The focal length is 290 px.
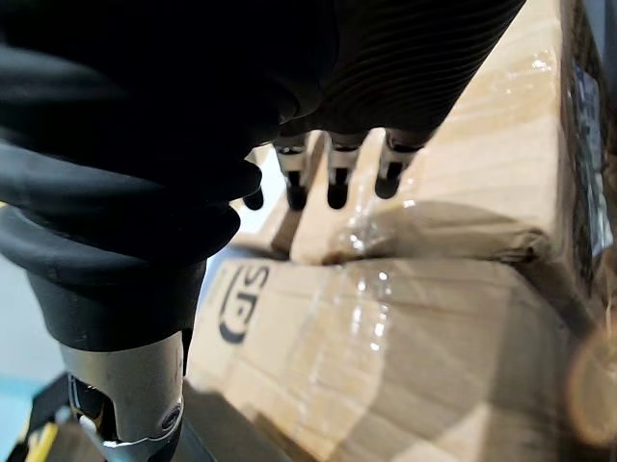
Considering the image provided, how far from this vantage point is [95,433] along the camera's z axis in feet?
0.24

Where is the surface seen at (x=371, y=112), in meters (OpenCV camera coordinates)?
(0.019, -0.038, 0.084)

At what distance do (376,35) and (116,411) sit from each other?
0.339 feet

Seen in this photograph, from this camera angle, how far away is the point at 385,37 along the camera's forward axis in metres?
0.06

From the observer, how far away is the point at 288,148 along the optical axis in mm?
129

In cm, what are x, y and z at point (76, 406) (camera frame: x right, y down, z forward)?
(-5.6, 4.0, 7.1)

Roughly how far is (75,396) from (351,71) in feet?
0.33

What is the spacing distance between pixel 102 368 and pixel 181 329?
18mm

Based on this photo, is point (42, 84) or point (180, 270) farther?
point (180, 270)

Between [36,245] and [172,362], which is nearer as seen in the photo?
[36,245]

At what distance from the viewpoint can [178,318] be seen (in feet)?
0.23

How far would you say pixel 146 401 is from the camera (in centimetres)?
7.3

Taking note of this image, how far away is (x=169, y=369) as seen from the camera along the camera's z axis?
74 millimetres

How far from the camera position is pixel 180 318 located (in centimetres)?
7.0

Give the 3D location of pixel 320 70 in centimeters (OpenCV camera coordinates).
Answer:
(0.3, -3.4, 5.6)

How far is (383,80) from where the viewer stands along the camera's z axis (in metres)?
0.07

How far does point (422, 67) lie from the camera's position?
6.8cm

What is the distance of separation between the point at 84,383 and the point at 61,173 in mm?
51

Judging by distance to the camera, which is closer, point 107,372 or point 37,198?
point 37,198

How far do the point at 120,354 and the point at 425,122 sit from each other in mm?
104
